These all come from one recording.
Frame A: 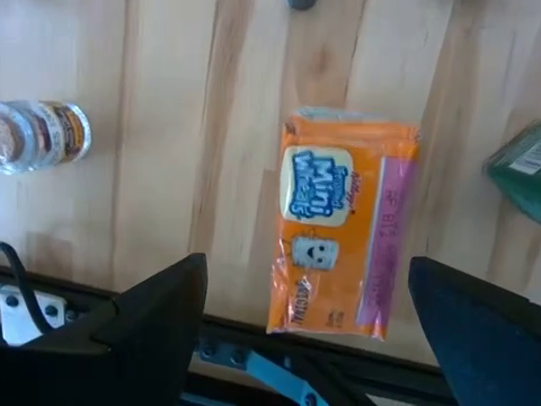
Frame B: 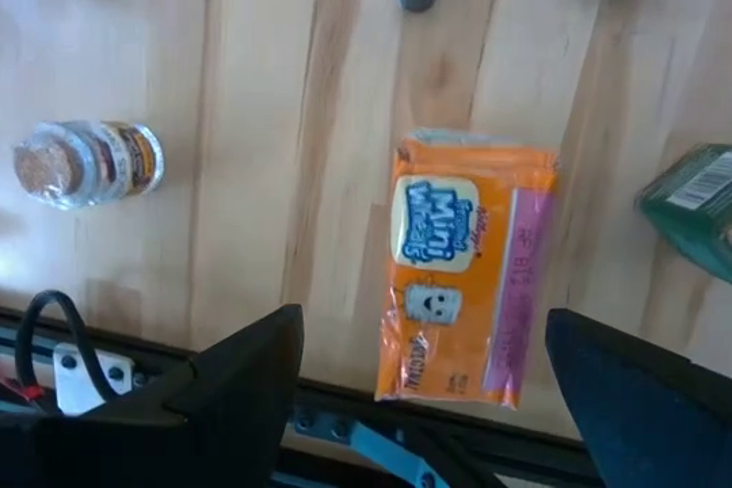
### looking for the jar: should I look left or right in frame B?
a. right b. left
b

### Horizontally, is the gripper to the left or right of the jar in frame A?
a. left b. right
b

